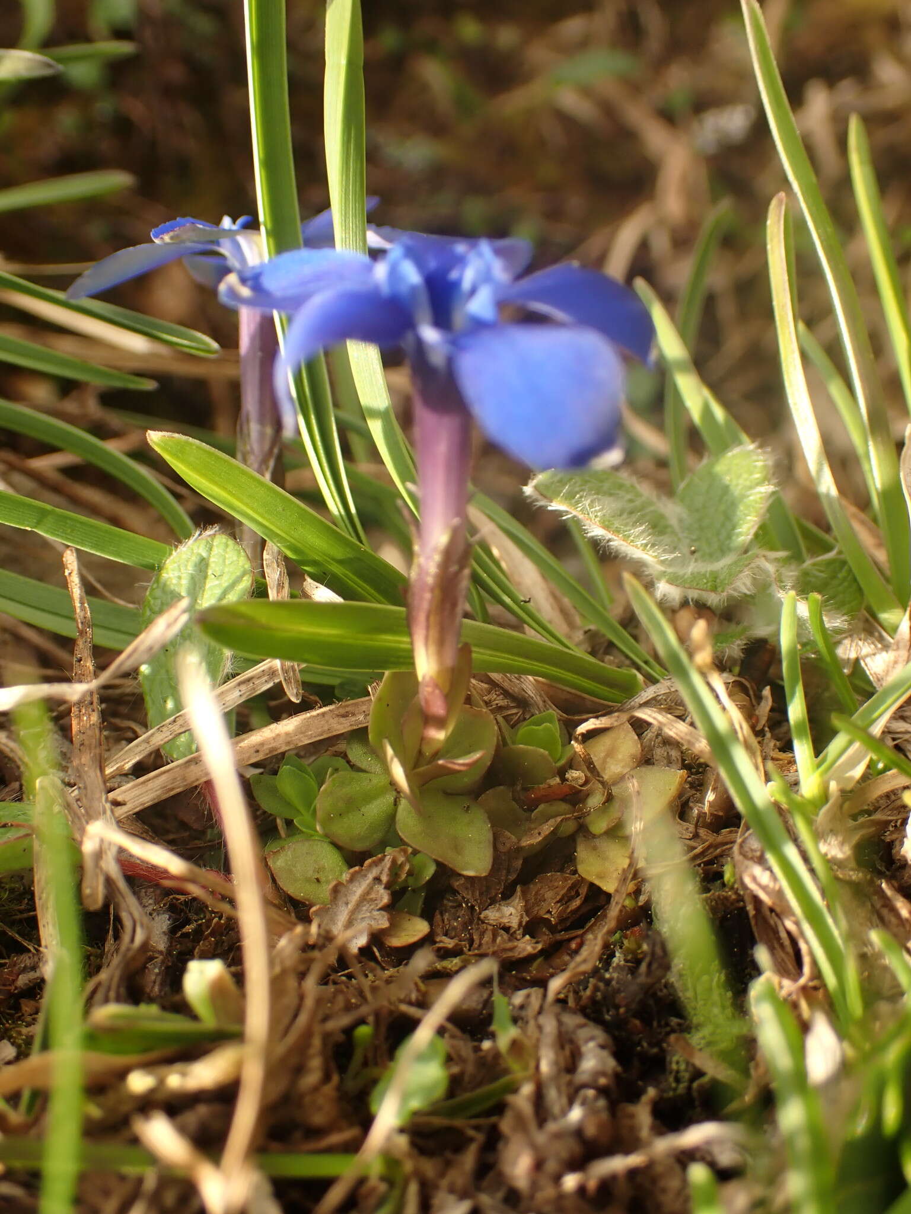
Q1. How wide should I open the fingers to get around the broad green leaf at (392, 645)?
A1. 0.4 centimeters

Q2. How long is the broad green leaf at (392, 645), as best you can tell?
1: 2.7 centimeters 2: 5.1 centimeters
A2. 1

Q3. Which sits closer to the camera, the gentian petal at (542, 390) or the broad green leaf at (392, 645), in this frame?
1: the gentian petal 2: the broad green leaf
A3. 1

